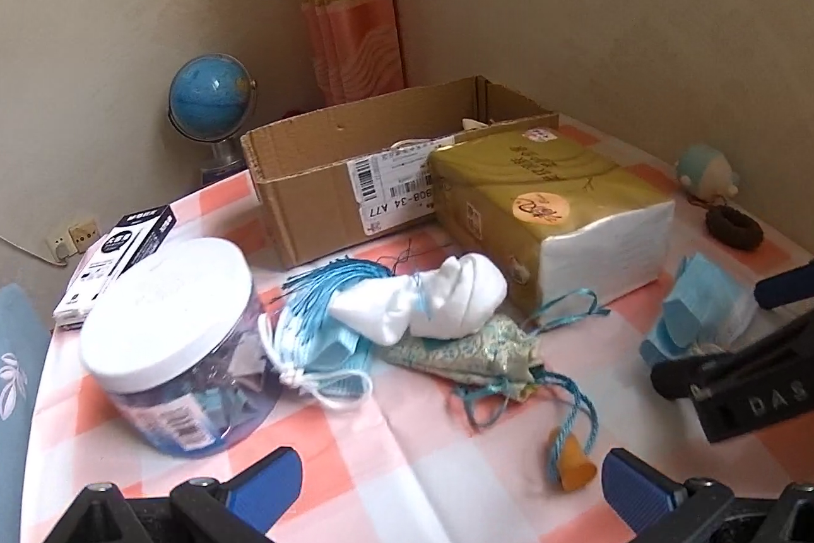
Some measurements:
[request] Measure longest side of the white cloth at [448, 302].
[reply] approx. 7.5 cm
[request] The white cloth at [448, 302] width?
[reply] approx. 3.1 cm
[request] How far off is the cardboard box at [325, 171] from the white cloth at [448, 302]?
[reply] approx. 13.5 cm
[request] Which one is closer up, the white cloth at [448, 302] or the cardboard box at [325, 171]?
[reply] the white cloth
